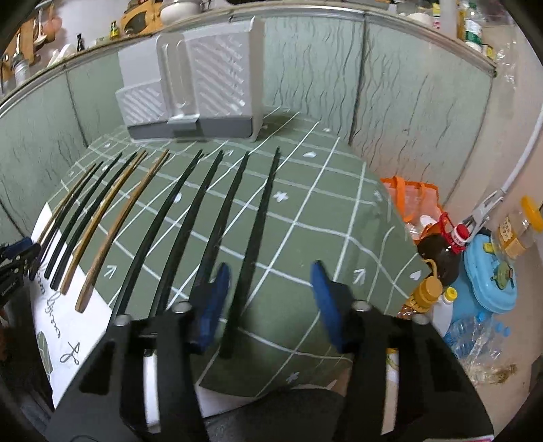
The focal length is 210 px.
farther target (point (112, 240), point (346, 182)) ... point (346, 182)
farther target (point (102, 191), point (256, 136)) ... point (256, 136)
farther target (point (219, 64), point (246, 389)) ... point (219, 64)
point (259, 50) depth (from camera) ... 21.2cm
